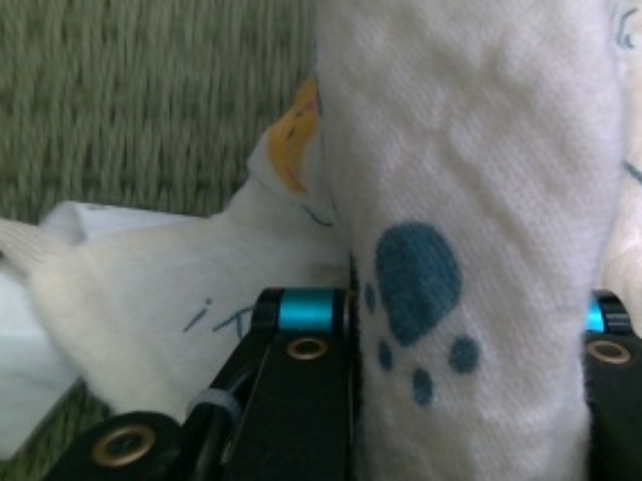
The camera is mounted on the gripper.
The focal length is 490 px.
**Question:** Find out if the basket seen at (71, 102) is farther than 7.8 centimetres from the camera
True or false?
**Answer:** true

**Question:** In this picture, how far from the camera is the cloth seen at (473, 204), in centimetres? A rough figure will do. Spell it out.
**Answer:** six centimetres

**Question:** Tell me the distance from the camera to point (349, 326). Use centimetres. A rough figure will do. Spell it out.
**Answer:** eight centimetres

**Question:** How far is point (188, 86) from me, looking through this camera, in centimetres? A rough figure will do. Spell it out.
**Answer:** fifteen centimetres

**Question:** What distance separates point (129, 276) from the camera, in centimetres? A rough figure will do. Spell it out.
**Answer:** eleven centimetres

**Question:** Hey, which is nearer the camera, point (398, 328) or point (134, 98)?
**Answer:** point (398, 328)

**Question:** Kindly provide the distance between the basket seen at (71, 102) and the cloth seen at (473, 204). Use centimetres. A rough figure will do. Spell it out.
**Answer:** fourteen centimetres

